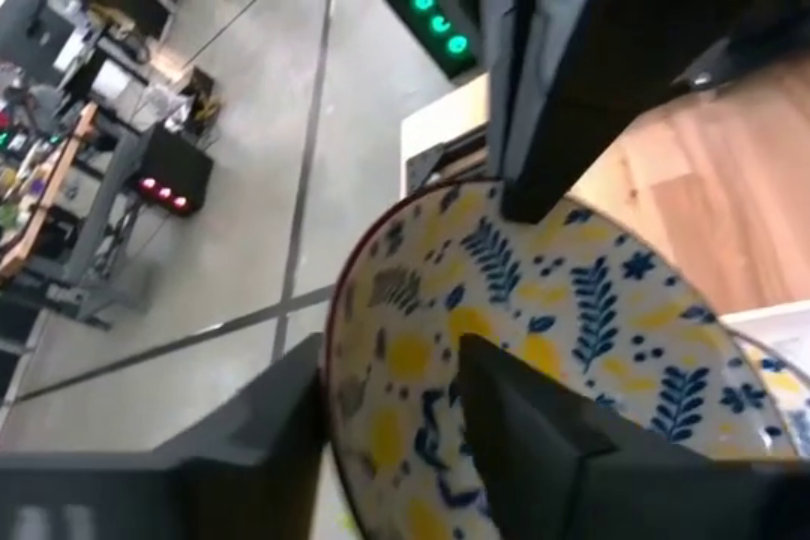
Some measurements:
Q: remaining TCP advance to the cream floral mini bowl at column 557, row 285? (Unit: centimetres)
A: 3.0 cm more.
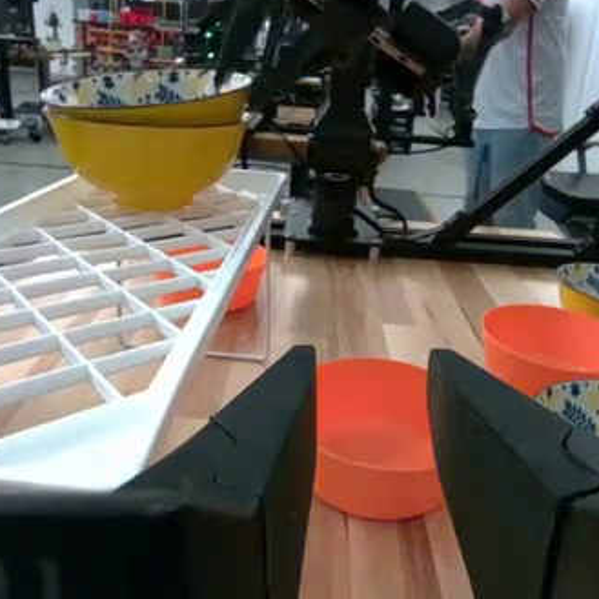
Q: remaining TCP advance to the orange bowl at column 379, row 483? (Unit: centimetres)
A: 16.1 cm more.
